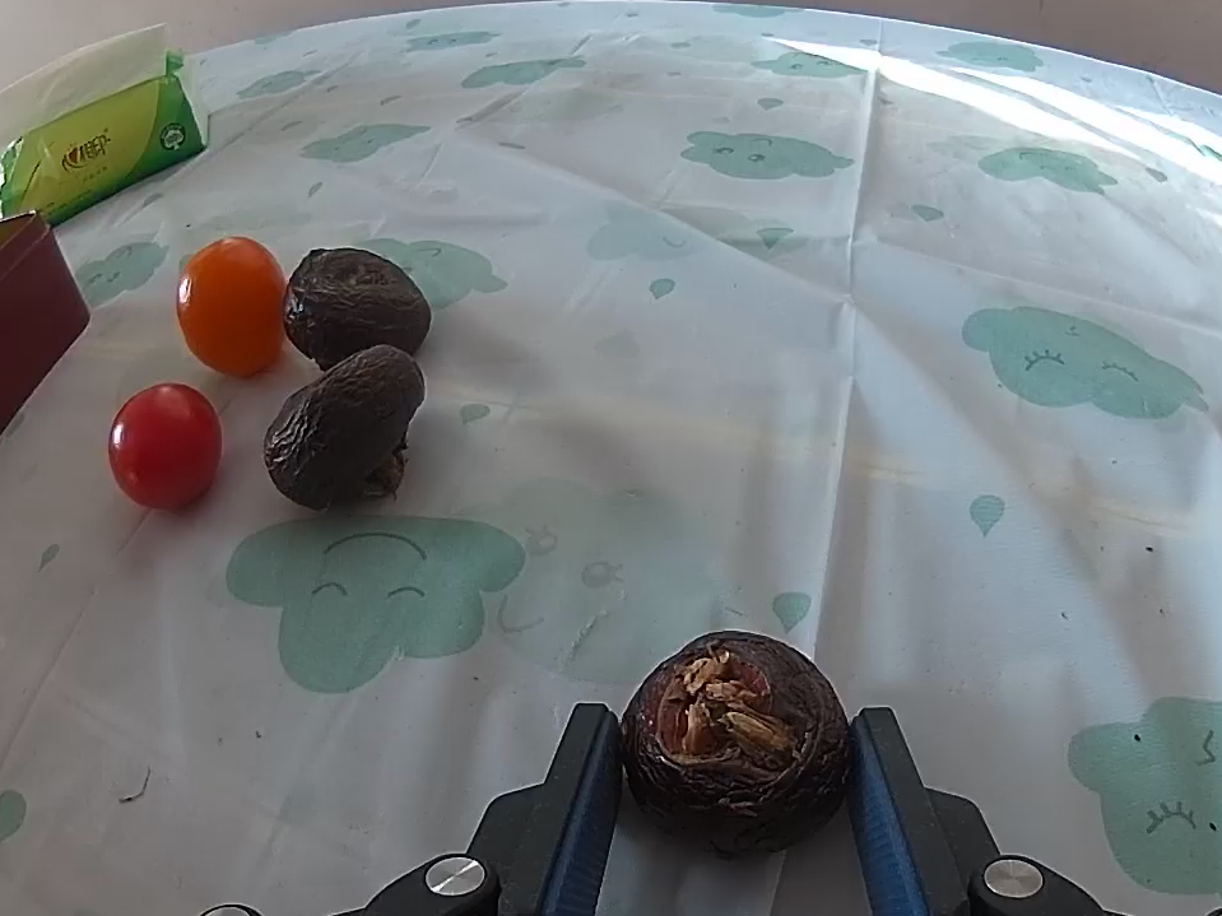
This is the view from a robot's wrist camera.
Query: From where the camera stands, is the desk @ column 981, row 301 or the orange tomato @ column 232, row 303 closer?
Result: The orange tomato, I think.
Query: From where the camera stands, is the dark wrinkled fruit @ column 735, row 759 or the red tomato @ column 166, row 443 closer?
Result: The dark wrinkled fruit, I think.
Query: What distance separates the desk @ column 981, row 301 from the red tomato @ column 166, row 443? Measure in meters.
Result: approx 0.218 meters
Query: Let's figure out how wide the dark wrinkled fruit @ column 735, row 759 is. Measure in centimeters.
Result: 3.3 centimeters, roughly.
